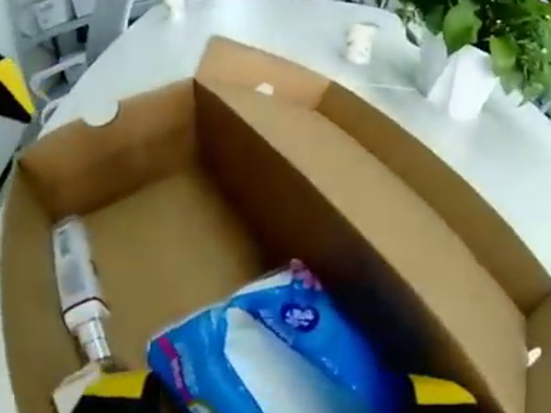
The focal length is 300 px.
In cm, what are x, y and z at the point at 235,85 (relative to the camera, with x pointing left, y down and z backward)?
(3.3, -10.2, -23.5)

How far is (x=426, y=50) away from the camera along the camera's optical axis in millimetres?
408

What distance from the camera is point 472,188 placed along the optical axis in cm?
20.8

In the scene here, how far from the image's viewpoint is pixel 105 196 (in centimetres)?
22.4

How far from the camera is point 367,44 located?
488 millimetres

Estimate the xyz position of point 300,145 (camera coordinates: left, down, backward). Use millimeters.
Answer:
(-15, -37, -179)

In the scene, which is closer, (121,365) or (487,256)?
(121,365)

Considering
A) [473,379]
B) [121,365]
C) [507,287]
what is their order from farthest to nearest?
[507,287] → [121,365] → [473,379]

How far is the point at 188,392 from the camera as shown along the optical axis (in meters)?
0.102

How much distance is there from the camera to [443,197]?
0.227 metres

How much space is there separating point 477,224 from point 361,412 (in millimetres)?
185

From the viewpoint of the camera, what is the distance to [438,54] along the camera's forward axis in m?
0.380

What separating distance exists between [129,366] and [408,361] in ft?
0.507

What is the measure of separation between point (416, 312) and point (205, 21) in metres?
0.871

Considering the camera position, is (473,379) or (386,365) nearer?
(473,379)

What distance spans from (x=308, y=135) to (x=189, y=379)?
0.175 meters

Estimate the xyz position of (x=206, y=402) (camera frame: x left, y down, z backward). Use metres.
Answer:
(0.028, 0.077, -0.097)

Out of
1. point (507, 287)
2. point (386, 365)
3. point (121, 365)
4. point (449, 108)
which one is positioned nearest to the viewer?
point (386, 365)

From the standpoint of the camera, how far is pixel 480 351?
0.091 meters

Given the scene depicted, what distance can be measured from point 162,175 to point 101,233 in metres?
0.074

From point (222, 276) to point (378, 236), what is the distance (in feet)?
0.368

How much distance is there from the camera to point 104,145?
0.197 metres

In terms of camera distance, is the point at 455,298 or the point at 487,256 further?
the point at 487,256
